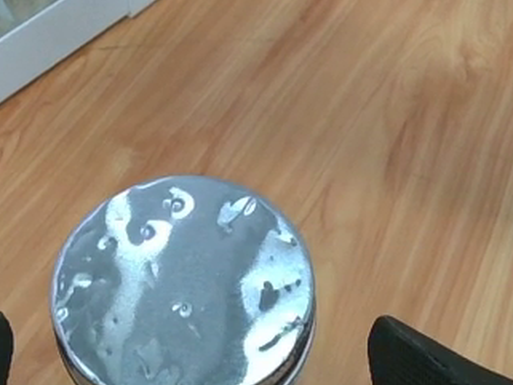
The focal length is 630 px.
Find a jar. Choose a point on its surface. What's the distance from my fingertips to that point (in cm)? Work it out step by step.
Where the fingertips would meet: at (188, 340), depth ~ 14.9 cm
Jar: at (184, 280), depth ~ 13.0 cm
Forward = object depth - fingertip depth = 13.0 - 14.9 = -1.9 cm
Right of the fingertips ~ -0.1 cm
Down from the fingertips ~ -1.5 cm
Total distance = sqrt(forward**2 + right**2 + down**2) = sqrt((-1.9)**2 + (-0.1)**2 + (-1.5)**2) = 2.4 cm
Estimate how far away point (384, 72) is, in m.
0.36
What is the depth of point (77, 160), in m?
0.34
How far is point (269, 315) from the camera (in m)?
0.13
